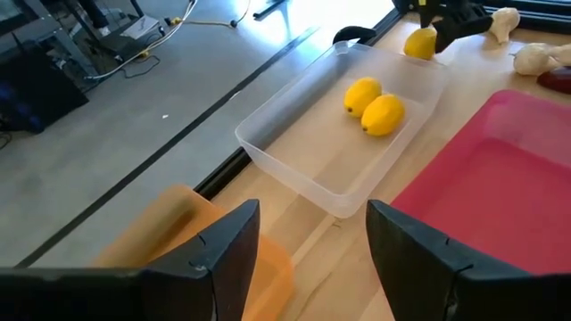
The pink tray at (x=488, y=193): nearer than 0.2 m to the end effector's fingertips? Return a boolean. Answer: False
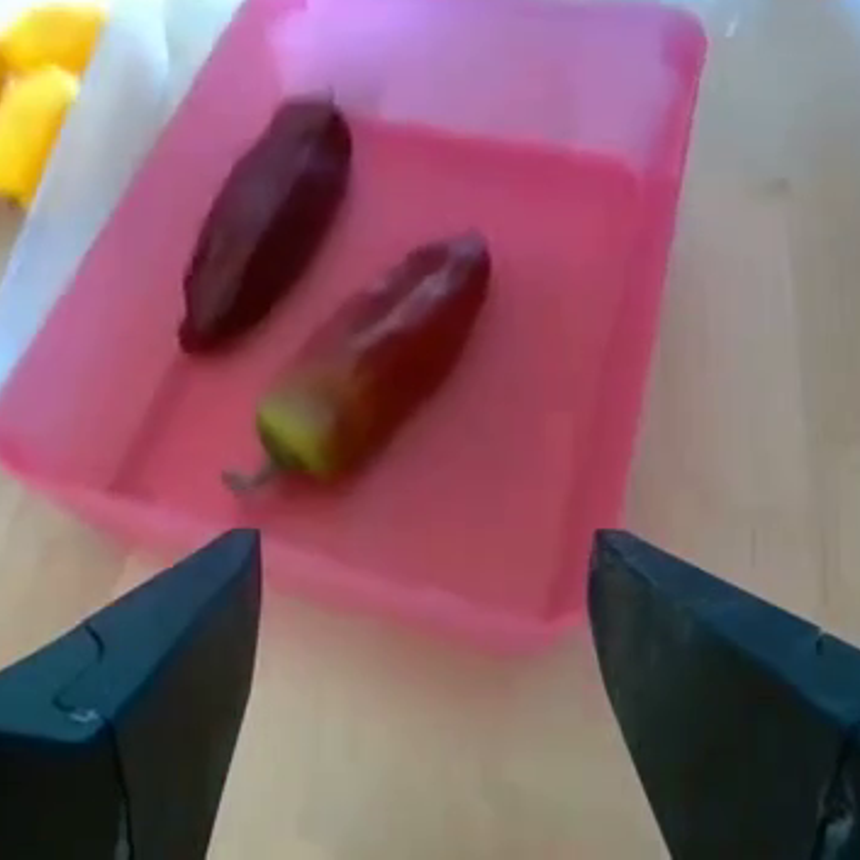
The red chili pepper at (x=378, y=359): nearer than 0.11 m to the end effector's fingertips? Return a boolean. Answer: False
